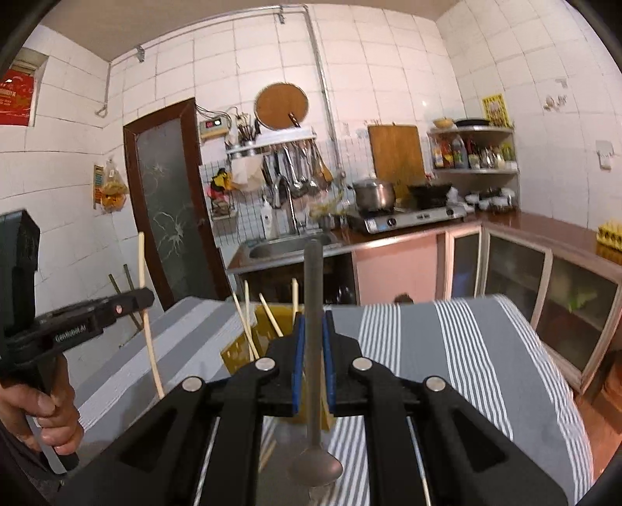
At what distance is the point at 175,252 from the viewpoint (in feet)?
5.225

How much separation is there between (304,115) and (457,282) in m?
1.491

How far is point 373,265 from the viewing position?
121.6cm

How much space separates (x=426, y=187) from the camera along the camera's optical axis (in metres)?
1.285

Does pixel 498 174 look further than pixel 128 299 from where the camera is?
Yes

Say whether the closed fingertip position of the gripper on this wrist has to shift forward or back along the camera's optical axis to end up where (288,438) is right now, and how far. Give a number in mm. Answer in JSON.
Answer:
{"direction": "forward", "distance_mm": 142}

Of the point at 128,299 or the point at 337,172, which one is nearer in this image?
the point at 128,299

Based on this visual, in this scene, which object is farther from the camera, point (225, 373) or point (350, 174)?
point (350, 174)

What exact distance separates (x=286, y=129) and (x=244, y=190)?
0.504m

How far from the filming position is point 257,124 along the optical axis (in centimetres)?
139.4

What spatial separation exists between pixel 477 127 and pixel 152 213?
246.3 cm

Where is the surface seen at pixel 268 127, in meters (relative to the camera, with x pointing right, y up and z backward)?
(-0.289, 0.859, -1.418)

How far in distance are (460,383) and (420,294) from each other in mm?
1151

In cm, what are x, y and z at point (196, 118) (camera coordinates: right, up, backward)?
(-80.1, 96.1, -133.0)

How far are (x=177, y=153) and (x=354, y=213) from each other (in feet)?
4.269

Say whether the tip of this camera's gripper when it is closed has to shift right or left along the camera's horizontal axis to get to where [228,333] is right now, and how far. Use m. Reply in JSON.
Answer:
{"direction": "left", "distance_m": 0.209}

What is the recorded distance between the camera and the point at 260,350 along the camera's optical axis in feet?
1.193

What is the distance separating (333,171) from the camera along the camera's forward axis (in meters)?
1.544

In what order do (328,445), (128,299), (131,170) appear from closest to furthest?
(128,299)
(328,445)
(131,170)

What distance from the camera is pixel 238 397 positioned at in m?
0.062

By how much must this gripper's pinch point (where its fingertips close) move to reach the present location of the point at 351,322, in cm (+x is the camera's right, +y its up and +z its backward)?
(8.9, -11.4, -39.9)

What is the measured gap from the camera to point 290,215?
1569 millimetres

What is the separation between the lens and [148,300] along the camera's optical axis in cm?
17.5

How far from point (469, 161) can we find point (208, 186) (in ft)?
6.346

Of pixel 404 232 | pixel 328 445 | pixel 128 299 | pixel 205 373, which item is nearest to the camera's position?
pixel 128 299

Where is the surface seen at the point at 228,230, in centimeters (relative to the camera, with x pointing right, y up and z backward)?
(-57.4, 17.7, -158.4)

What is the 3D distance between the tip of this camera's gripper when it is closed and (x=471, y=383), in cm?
34.3
